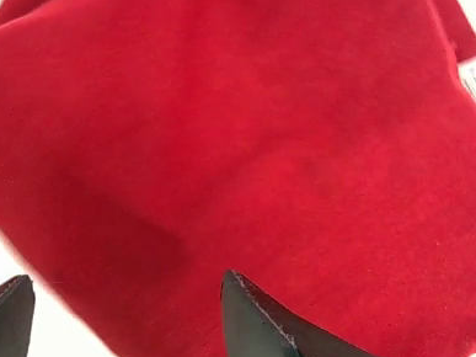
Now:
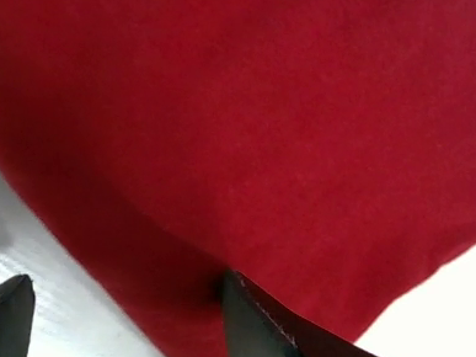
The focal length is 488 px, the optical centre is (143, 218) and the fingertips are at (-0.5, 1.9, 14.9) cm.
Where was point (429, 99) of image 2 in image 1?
[413, 207]
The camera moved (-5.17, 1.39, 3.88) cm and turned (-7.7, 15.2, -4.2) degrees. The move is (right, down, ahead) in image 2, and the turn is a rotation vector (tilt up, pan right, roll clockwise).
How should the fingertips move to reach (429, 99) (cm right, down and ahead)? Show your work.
In image 1: (413, 207)
Lens distortion: small
Without the rotation = (413, 207) rotated by (7.7, -15.2, 4.2) degrees = (266, 159)
Disparity in x = 266 - 429 = -163 px
Pixels from centre = 266 - 143 = 123 px
Depth = (focal length * move right - pixels from centre * move ahead) / disparity = (488 * (-5.17) - 123 * 3.88) / (-163) = (-2522.96 - 477.24) / (-163) = -3000.2 / (-163) = 18.4 cm
Right of the camera: about 10.9 cm
Down from the camera: about -4.6 cm
Offset = (right, down, depth) - fingertips = (10.9, -4.6, 18.4) - (-0.5, 1.9, 14.9) = (11.4, -6.5, 3.5) cm
Between the fingers? no
